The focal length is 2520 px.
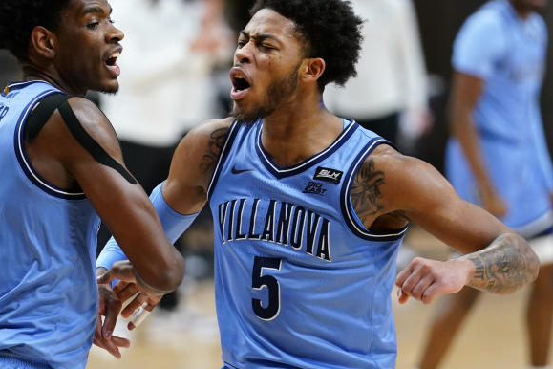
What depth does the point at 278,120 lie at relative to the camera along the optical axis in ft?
20.6

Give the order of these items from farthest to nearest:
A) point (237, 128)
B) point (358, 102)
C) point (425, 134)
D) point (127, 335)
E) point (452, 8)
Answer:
1. point (452, 8)
2. point (425, 134)
3. point (358, 102)
4. point (127, 335)
5. point (237, 128)

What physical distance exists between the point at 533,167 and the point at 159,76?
452 cm

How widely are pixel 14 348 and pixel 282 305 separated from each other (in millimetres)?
930

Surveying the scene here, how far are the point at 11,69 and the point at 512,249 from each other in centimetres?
1738

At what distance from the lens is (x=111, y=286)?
610cm

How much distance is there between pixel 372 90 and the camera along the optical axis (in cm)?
1746

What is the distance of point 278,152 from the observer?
6.26 meters

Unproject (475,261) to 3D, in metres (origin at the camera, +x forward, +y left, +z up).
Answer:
(5.66, -0.45, -0.17)

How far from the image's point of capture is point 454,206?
5.90 meters

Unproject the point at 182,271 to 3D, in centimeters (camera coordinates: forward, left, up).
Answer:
(554, 21, -19)

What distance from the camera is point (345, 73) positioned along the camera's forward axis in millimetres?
6425

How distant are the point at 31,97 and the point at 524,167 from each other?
589 cm

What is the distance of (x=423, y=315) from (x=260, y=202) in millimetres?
10674

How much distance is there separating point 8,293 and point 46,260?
107mm

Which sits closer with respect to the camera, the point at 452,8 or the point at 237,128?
the point at 237,128

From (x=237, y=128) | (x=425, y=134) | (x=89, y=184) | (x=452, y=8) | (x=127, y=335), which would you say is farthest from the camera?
(x=452, y=8)

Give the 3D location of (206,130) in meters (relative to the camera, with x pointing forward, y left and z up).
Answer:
(6.51, 0.18, 0.14)

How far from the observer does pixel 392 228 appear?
612 centimetres

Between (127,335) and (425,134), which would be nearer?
(127,335)

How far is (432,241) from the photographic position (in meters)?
22.9

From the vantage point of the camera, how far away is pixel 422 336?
1506cm

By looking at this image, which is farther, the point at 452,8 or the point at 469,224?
the point at 452,8
